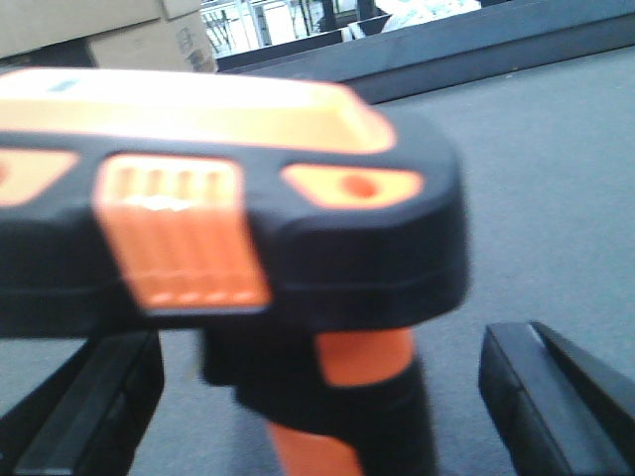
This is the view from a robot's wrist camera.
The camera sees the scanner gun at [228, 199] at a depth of 63mm.
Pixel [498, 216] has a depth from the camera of 344mm.
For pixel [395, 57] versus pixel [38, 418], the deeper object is pixel [395, 57].
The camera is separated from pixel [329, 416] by 103mm.
